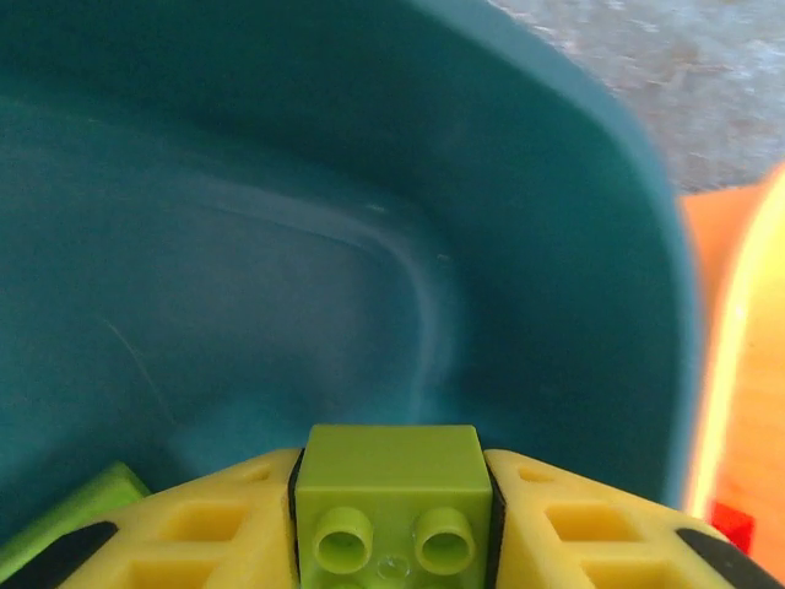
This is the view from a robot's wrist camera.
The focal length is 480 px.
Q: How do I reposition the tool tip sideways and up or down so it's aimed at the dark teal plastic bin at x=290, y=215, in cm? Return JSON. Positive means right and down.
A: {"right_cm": -2, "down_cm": -4}
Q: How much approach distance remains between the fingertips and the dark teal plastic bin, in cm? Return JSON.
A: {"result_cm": 4}
